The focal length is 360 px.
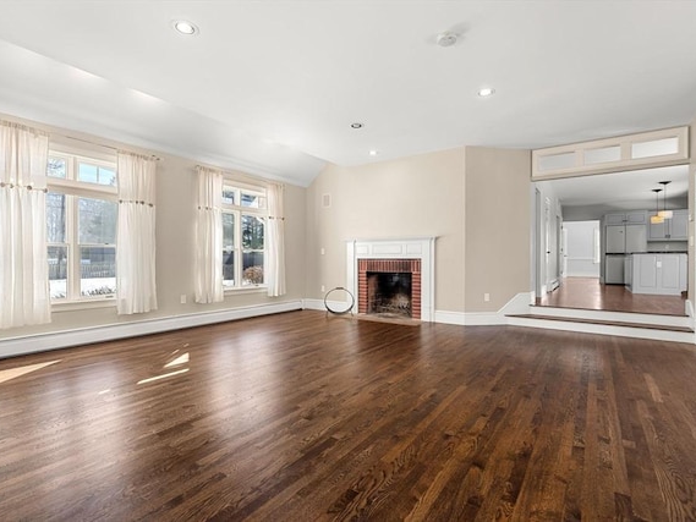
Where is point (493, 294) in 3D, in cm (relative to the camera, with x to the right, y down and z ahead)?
(243, 56, 612)

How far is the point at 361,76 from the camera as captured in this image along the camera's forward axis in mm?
3671

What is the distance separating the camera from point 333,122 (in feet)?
16.2

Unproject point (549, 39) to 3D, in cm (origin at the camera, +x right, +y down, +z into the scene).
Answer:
(168, -184, 305)

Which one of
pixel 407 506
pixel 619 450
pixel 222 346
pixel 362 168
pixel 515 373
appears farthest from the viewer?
pixel 362 168

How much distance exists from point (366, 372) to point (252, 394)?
1142 millimetres

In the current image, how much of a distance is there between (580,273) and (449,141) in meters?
11.9

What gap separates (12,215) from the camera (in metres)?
3.93

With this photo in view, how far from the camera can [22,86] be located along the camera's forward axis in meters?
3.89

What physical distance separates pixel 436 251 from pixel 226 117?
13.0ft

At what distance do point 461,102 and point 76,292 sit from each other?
214 inches

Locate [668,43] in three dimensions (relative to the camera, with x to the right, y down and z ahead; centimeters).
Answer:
(273, -186, 315)

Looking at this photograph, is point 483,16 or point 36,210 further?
point 36,210

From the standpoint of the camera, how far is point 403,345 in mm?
4708

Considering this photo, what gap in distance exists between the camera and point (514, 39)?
3.05 metres

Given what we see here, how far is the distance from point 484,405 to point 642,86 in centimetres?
380

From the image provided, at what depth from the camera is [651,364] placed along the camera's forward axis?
3866 millimetres

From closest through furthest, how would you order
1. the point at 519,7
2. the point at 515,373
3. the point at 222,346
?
the point at 519,7
the point at 515,373
the point at 222,346

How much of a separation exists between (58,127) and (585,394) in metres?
6.38

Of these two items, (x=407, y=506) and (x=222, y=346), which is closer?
(x=407, y=506)

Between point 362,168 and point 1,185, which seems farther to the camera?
point 362,168

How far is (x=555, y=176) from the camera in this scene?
5.92 meters

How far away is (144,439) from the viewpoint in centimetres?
220
